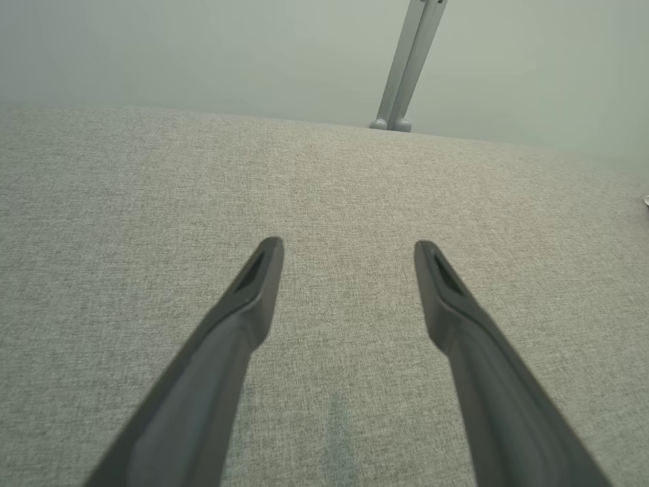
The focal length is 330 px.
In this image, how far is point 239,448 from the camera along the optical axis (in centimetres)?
13.6

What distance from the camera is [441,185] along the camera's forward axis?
0.29 m

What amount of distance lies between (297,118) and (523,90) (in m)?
0.46

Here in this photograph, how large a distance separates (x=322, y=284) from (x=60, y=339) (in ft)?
0.42

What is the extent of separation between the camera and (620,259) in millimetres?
261

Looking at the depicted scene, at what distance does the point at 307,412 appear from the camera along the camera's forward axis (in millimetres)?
149

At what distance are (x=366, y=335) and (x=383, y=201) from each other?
0.388 ft

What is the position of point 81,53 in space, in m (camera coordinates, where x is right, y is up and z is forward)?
(-0.339, 0.265, 0.445)

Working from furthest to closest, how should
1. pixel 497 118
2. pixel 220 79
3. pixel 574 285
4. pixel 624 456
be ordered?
pixel 497 118, pixel 220 79, pixel 574 285, pixel 624 456

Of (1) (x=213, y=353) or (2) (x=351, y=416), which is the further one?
(2) (x=351, y=416)

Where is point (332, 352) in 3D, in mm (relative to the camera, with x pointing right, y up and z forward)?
(5, -55, 169)

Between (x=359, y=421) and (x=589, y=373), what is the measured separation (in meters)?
0.14

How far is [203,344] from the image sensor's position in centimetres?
7.2

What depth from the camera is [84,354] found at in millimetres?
147

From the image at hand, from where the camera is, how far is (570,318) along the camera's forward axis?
8.23 inches

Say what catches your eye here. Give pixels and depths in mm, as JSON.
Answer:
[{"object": "grey metal post", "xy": [414, 61], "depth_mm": 575}]

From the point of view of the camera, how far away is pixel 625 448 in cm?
16.2

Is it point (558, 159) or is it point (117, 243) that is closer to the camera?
point (117, 243)
